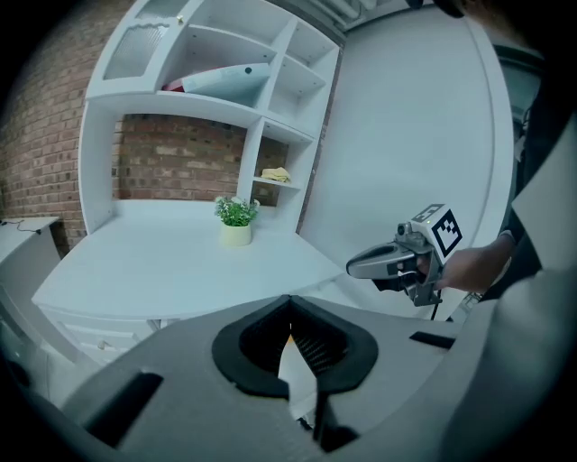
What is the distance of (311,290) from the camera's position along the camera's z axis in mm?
491

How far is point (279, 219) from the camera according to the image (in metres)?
0.870

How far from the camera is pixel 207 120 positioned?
554 millimetres

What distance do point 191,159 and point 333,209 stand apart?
0.944 metres

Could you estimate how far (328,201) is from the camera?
3.202ft

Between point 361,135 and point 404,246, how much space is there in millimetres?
861

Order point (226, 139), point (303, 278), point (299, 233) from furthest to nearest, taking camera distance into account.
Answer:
point (299, 233), point (226, 139), point (303, 278)

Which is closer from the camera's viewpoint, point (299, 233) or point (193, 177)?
point (193, 177)

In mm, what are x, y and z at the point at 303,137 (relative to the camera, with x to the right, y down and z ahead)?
(72, -434, 578)

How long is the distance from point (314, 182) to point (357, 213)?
473mm

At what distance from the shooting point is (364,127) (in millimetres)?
681

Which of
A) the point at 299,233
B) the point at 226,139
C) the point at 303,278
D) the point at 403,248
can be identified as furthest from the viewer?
the point at 299,233

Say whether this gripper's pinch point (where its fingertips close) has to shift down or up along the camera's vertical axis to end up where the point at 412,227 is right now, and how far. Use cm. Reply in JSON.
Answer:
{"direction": "up", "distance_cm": 5.5}

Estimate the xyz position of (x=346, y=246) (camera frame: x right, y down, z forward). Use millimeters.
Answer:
(383, 120, 852)

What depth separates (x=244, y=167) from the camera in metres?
0.596

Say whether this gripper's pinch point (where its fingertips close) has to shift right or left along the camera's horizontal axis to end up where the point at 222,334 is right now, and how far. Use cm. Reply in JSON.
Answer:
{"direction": "left", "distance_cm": 3.7}

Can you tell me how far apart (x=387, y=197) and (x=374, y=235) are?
224 mm

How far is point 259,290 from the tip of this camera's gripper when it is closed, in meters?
0.274

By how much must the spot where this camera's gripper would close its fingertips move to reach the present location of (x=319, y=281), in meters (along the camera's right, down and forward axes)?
(0.098, 0.125, 0.329)

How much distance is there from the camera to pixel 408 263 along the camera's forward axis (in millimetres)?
158

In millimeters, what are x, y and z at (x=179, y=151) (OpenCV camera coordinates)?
(-574, -411, 551)

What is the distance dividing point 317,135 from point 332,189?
1.399ft

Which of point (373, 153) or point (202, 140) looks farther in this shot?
point (373, 153)

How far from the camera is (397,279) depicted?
0.655 feet

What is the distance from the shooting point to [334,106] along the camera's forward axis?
0.846 metres

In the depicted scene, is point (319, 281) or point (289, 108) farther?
point (289, 108)

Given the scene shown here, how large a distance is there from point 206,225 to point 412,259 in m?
0.725
